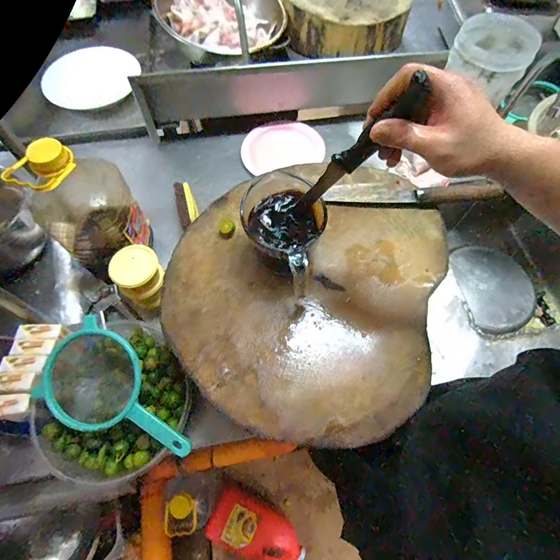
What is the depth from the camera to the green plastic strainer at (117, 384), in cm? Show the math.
Opposite edges: (66, 335), (186, 456)
Physical span across the view ≈ 26.4 cm
Span in pixels = √((186 - 66)² + (456 - 335)²) = 170 px
Focal length ≈ 340 px
Depth = focal length × physical span / span in pixels = 340 × 26.4 / 170 = 52.8 cm
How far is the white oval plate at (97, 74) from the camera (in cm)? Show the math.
Opposite edges: (40, 87), (141, 68)
Physical span across the view ≈ 28.4 cm
Span in pixels = √((141 - 40)² + (87 - 68)²) = 103 px
Depth = focal length × physical span / span in pixels = 340 × 28.4 / 103 = 93.7 cm
